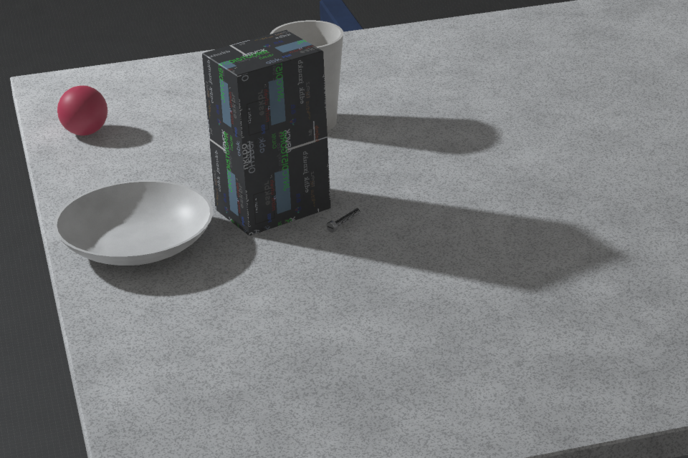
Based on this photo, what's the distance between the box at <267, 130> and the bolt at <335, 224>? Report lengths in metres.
0.12 meters
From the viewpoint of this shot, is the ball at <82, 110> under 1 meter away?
nope
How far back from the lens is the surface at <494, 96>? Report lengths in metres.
1.93 meters
